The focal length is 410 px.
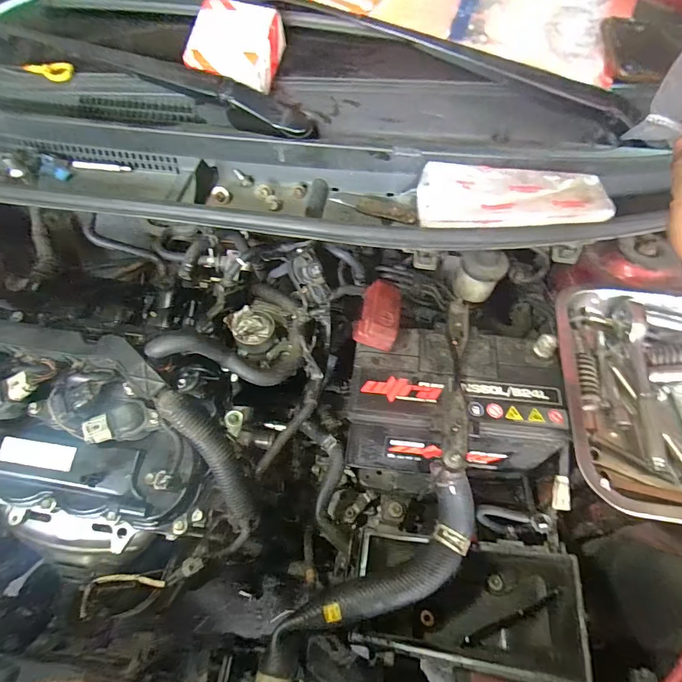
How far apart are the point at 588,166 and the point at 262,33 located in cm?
39.6

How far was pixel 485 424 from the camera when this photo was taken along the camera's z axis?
0.429 m

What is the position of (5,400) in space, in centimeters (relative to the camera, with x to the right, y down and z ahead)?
(-39.8, 7.1, 48.8)

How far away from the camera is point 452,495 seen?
0.487 m

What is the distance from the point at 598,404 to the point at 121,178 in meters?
0.603

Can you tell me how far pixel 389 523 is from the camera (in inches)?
22.93

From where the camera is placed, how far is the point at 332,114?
496 millimetres

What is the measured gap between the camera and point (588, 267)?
1.786 feet

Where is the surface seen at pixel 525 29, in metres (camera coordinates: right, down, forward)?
(0.215, -0.363, 0.480)

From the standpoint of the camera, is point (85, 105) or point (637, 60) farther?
point (85, 105)

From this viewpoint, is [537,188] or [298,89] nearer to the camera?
[537,188]

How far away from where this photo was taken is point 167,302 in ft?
2.240

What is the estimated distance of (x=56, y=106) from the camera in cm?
53.7

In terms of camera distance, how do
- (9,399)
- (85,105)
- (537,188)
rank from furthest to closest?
(85,105)
(9,399)
(537,188)

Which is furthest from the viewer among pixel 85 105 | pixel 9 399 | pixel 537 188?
pixel 85 105

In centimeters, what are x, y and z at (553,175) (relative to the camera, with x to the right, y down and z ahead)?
(23.2, -18.1, 44.9)

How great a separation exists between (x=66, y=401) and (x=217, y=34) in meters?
0.460

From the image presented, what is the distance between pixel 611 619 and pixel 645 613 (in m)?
0.044

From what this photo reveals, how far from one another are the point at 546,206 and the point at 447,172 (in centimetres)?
10.8

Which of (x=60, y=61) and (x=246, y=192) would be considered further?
(x=60, y=61)

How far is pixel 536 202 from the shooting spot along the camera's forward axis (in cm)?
42.5

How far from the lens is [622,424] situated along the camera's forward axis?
0.419m

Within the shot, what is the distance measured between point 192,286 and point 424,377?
1.467 ft
